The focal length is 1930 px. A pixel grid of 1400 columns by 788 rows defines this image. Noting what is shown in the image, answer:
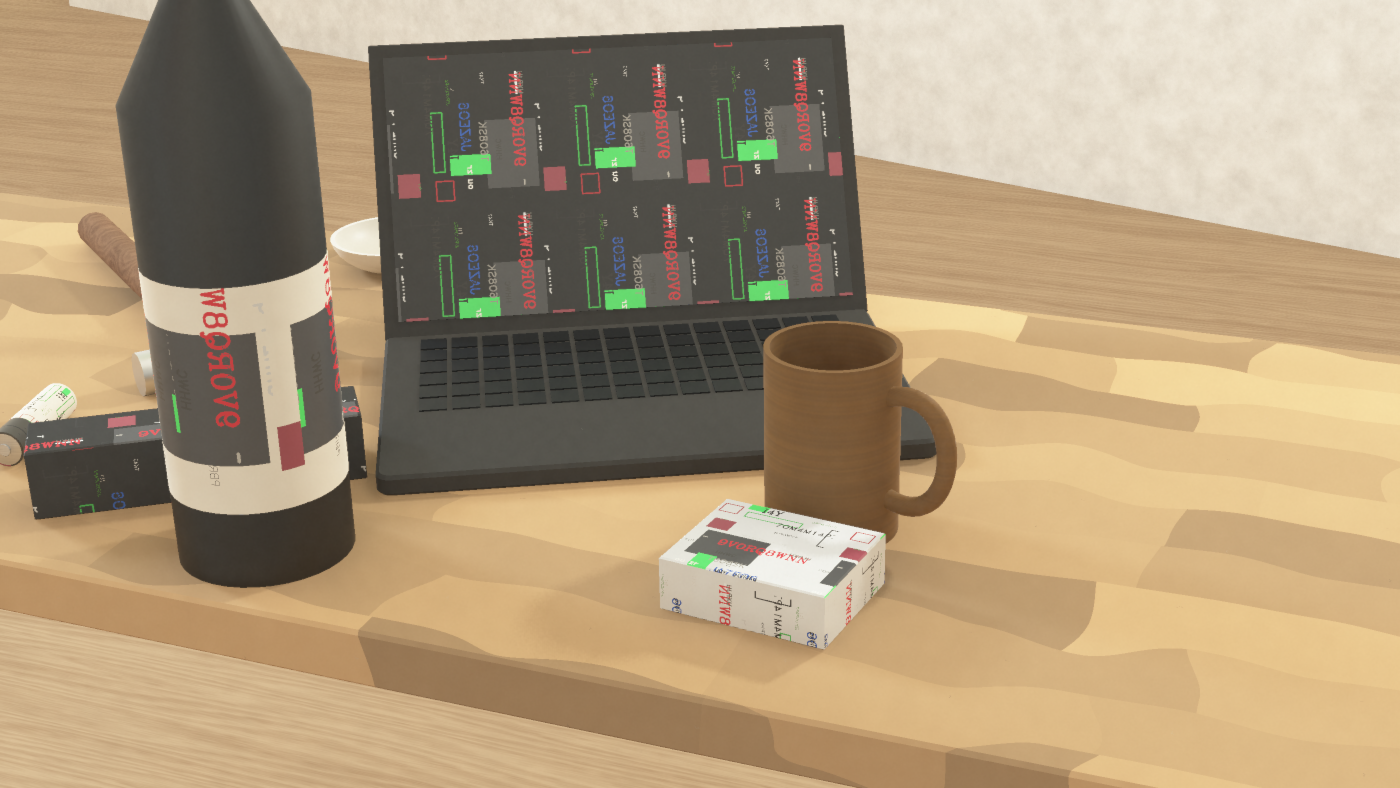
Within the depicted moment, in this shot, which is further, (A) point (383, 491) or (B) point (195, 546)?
(A) point (383, 491)

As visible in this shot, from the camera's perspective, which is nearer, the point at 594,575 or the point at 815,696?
the point at 815,696

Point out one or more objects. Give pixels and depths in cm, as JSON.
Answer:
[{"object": "mug", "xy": [845, 427], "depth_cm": 93.1}, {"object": "battery", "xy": [37, 410], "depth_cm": 109.3}]

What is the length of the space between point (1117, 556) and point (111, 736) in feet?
5.169

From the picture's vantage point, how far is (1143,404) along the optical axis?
1.123 meters

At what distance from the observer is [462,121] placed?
1227mm

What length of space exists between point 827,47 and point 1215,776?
2.041 feet

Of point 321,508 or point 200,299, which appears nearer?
point 200,299

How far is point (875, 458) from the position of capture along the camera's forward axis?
943 millimetres

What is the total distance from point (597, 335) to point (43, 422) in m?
0.339

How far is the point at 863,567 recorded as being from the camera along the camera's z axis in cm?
90.1

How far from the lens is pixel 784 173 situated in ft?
4.081

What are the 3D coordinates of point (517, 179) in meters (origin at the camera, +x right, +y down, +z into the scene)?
(-0.116, -0.137, 1.226)

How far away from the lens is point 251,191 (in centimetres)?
86.5

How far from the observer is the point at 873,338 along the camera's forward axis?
973mm

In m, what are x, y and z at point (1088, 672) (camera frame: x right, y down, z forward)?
(0.172, 0.123, 0.854)

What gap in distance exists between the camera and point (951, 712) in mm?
826

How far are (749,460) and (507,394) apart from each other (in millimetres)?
162
